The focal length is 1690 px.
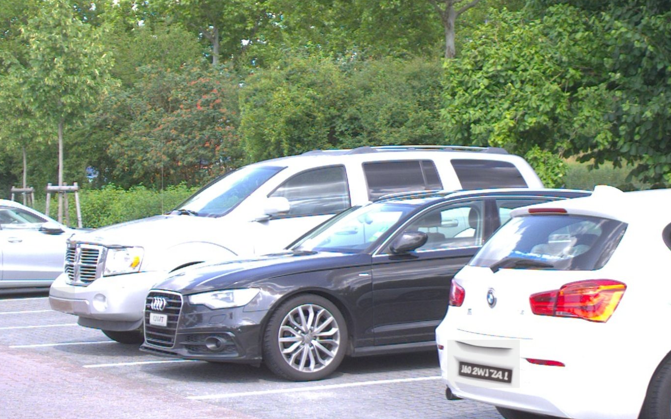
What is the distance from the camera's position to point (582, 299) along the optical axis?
8728mm

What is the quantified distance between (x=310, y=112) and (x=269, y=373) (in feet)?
58.8

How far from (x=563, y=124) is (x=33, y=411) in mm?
11546

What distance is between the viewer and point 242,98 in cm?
3886

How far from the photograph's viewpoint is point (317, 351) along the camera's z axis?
13.0 metres

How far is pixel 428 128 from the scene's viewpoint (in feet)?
102

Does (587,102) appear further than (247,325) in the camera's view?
Yes

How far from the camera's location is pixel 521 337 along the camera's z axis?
8.96 metres

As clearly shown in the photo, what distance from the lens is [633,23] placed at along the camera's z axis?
22370 mm

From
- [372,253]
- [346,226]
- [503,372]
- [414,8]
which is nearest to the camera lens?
[503,372]

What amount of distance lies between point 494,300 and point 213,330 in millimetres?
4025

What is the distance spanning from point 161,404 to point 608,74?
477 inches

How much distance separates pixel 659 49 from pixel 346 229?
7625 mm

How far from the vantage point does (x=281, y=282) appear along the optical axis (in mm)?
12987

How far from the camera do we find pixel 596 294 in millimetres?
8692

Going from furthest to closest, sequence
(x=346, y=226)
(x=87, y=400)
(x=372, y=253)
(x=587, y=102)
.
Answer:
1. (x=587, y=102)
2. (x=346, y=226)
3. (x=372, y=253)
4. (x=87, y=400)

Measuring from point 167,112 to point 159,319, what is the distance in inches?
1048

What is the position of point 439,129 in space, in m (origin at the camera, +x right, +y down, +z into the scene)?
(1.86, -1.43, 30.42)

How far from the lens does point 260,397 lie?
12.5 m

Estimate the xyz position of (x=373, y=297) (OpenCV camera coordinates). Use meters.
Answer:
(0.30, 0.68, 13.22)

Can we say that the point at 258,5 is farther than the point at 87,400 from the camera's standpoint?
Yes

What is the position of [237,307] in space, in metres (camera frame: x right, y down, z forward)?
(-0.75, 0.75, 12.95)

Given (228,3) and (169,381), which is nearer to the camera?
(169,381)
